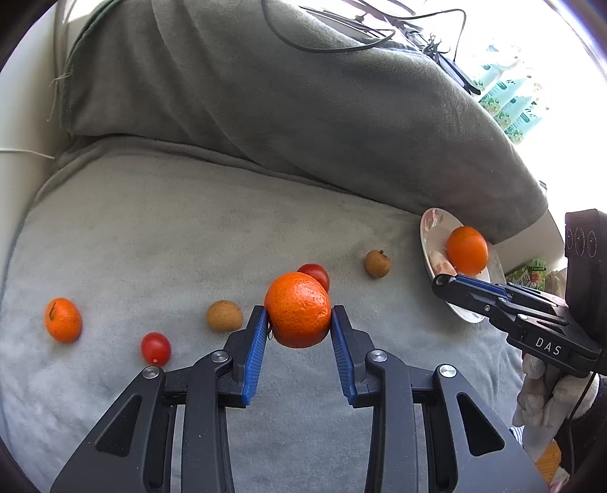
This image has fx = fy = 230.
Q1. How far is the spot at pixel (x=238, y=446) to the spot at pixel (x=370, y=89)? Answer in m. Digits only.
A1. 0.309

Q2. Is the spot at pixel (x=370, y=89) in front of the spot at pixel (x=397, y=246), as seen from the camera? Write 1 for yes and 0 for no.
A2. 1

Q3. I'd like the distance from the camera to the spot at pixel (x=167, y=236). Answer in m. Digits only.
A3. 0.188

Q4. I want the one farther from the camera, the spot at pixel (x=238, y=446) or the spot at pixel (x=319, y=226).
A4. spot at pixel (x=319, y=226)

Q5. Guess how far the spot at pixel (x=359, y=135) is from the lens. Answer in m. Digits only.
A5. 0.206

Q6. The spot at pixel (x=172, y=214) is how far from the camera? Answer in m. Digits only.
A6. 0.199

